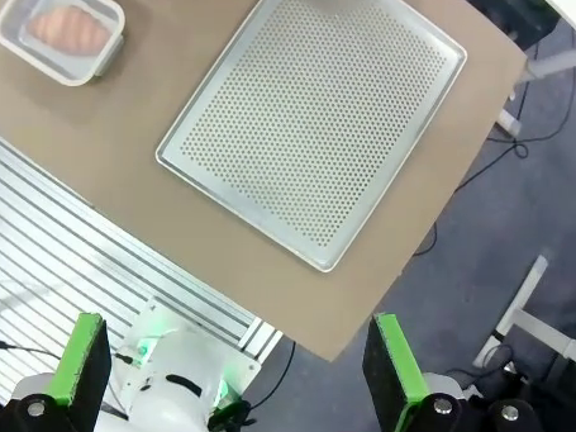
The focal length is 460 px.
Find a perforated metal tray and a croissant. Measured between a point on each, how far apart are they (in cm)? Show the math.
Perforated metal tray: pixel (308, 114), depth ≈ 64.7 cm
Croissant: pixel (70, 29), depth ≈ 62.6 cm
Difference in the image plane ≈ 37.6 cm
Depth difference = 64.7 − 62.6 = 2.1 cm
Total distance = √(difference in the image plane² + depth difference²) = √(37.6² + 2.1²) = 37.7 cm
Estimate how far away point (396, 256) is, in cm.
66.1
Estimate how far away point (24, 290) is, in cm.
81.7
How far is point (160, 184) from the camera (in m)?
0.660
